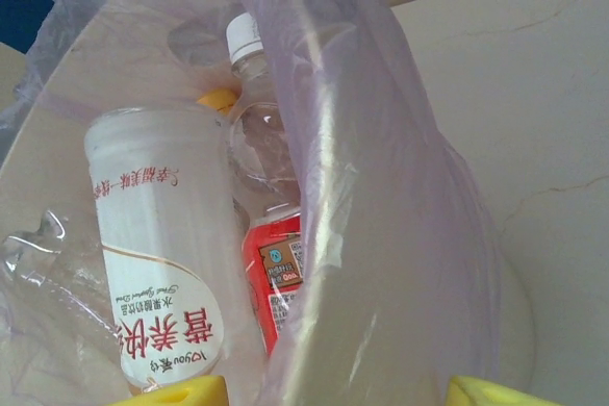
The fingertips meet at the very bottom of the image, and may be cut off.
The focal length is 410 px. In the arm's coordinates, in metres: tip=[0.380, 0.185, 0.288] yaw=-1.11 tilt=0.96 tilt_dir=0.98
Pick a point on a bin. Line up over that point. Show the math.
Bin: pixel (354, 313)
Spot straight below the gripper: (337, 396)
Gap right in the picture ≈ 0.017 m
Gap up in the picture ≈ 0.015 m
Picture right, in the arm's axes = (cos(yaw), sin(yaw)) = (cos(-1.11), sin(-1.11)) = (0.445, -0.896)
Picture up, in the arm's axes = (-sin(yaw), cos(yaw)) = (0.896, 0.445)
Move = gap right × picture right + gap up × picture up = 0.017 × (0.445, -0.896) + 0.015 × (0.896, 0.445) = (0.021, -0.009) m
Target = tip + move = (0.380, 0.185) + (0.021, -0.009) = (0.401, 0.176) m
Length of the move = √(0.021² + (-0.009)²) = 0.023 m
Lined up before moving (within 0.02 m)? 0.023 ≥ 0.02, so no
